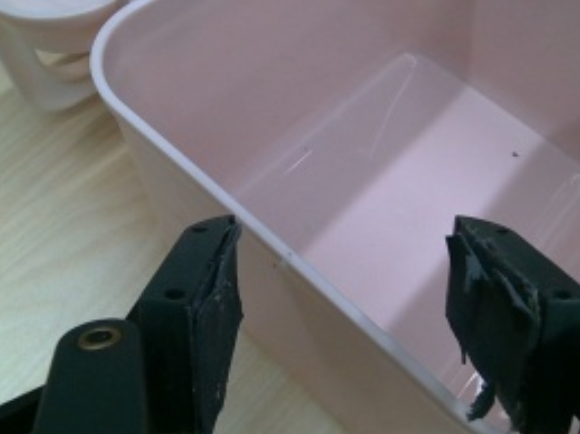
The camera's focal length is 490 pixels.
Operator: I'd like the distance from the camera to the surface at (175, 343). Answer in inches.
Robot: 2.8 in
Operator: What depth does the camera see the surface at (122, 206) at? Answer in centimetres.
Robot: 25.2 cm
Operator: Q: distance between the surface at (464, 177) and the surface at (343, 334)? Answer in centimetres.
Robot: 20.0 cm
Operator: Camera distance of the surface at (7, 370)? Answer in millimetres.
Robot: 213 mm
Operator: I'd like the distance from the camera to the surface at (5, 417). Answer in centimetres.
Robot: 6.5 cm
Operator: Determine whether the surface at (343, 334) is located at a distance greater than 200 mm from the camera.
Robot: No
